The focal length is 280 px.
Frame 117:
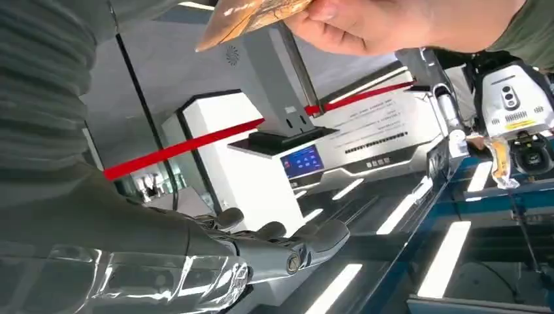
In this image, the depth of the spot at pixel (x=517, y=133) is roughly 1.54m.
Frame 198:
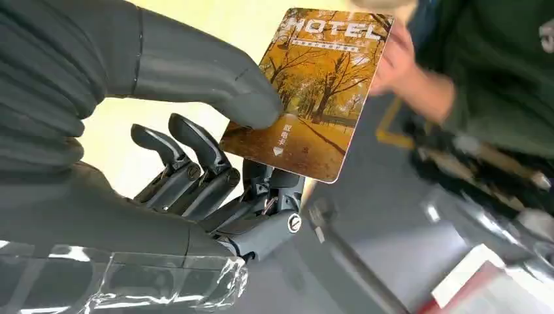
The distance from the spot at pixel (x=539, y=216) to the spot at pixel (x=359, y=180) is 1.03m.
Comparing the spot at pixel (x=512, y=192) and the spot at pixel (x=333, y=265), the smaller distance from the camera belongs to the spot at pixel (x=333, y=265).
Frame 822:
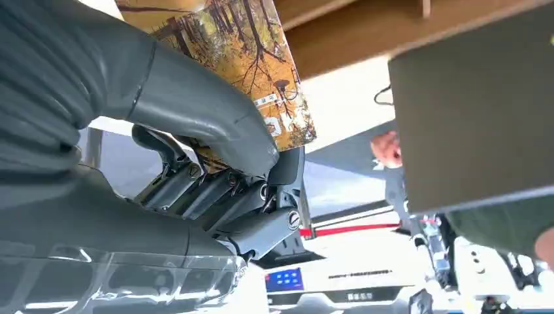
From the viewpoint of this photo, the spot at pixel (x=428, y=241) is 1.92m away.
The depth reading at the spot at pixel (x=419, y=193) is 0.23m.
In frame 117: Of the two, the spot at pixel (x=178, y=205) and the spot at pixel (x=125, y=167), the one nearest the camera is the spot at pixel (x=125, y=167).
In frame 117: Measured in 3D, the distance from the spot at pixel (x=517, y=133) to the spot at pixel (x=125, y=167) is 1.98m.
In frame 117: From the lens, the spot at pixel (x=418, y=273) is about 2.89m away.
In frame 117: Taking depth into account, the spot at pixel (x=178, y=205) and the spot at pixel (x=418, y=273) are 2.60m apart.
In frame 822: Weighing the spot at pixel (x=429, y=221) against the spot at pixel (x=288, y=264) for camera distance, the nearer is the spot at pixel (x=288, y=264).
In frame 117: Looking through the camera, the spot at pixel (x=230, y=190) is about 3.53m away.
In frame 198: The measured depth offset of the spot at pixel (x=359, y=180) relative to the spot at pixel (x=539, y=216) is 0.66m.
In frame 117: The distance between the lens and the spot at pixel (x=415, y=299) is 2.32m.
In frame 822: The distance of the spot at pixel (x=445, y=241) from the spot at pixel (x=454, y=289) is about 0.30m.
